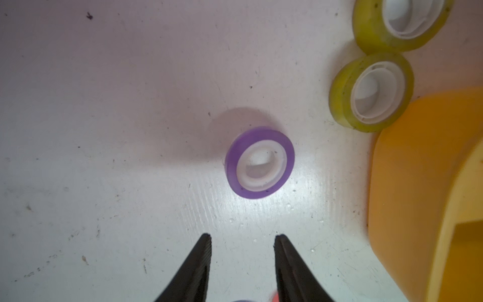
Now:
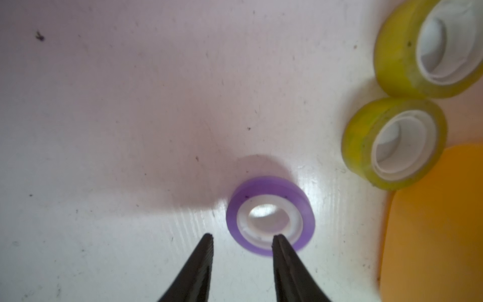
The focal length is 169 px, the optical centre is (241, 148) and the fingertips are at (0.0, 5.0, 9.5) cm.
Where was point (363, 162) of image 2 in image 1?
[345, 110]
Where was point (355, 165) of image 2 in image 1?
[340, 116]
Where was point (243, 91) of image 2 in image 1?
[245, 55]
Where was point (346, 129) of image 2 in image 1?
[331, 86]
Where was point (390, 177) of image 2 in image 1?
[368, 121]
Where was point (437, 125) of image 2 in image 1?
[404, 74]
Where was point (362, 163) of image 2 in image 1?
[344, 111]
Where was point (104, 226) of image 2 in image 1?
[135, 173]
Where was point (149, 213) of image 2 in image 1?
[171, 162]
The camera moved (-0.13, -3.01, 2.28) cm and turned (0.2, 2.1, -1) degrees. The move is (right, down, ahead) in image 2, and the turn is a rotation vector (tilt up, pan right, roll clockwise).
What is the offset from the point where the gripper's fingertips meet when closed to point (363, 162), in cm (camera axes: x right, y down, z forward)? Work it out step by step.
In image 1: (345, 110)
Lens distortion: small
With the camera's turn undone = (345, 110) rotated by (-0.2, -2.1, 1) degrees = (337, 113)
Parallax in y = 113 - 162 = -49 px
Pixels from centre = 113 - 148 = -35 px
Depth = (focal length * move down - pixels from centre * move ahead) / parallax = (169 * (-3.01) - (-35) * 2.28) / (-49) = (-508.69 - (-79.8)) / (-49) = -428.89 / (-49) = 8.8 cm
Right of the camera = (x - centre x) * depth / focal length = (363 - 241) * 8.8 / 169 = 6.4 cm
Down from the camera = (y - centre y) * depth / focal length = (162 - 148) * 8.8 / 169 = 0.7 cm
Offset = (right, down, depth) - fingertips = (6.4, 0.7, 8.8) - (0.0, 5.0, 9.5) = (6.4, -4.3, -0.7) cm
Between the fingers? no
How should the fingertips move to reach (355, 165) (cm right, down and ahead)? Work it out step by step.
In image 1: (340, 116)
Lens distortion: small
With the camera's turn undone = (340, 116) rotated by (-0.2, -2.1, 1) degrees = (332, 119)
Parallax in y = 119 - 165 = -46 px
Pixels from centre = 119 - 148 = -29 px
Depth = (focal length * move down - pixels from centre * move ahead) / parallax = (169 * (-3.01) - (-29) * 2.28) / (-46) = (-508.69 - (-66.12)) / (-46) = -442.57 / (-46) = 9.6 cm
Right of the camera = (x - centre x) * depth / focal length = (355 - 241) * 9.6 / 169 = 6.5 cm
Down from the camera = (y - centre y) * depth / focal length = (165 - 148) * 9.6 / 169 = 1.0 cm
Offset = (right, down, depth) - fingertips = (6.5, 1.0, 9.6) - (0.0, 5.0, 9.5) = (6.5, -4.0, 0.1) cm
Between the fingers? no
